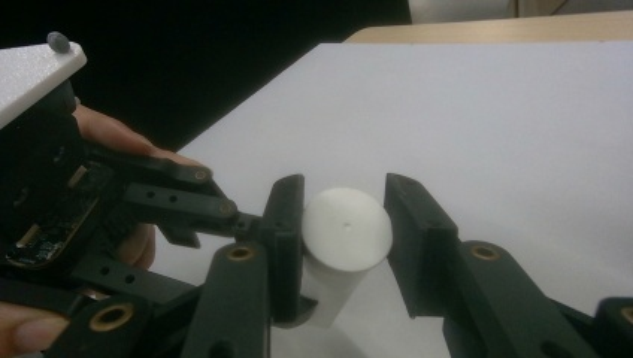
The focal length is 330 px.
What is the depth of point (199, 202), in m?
0.15
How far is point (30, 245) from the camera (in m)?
0.12
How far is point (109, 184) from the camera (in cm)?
14.1
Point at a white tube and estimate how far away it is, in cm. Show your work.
Pixel: (348, 239)
Opposite edges: (306, 257), (384, 257)
Apparent span = 384 - 306 = 78 px
Real span ≈ 2.0 cm
Depth = focal length * real span / apparent span = 330 * 2.0 / 78 = 8.5 cm
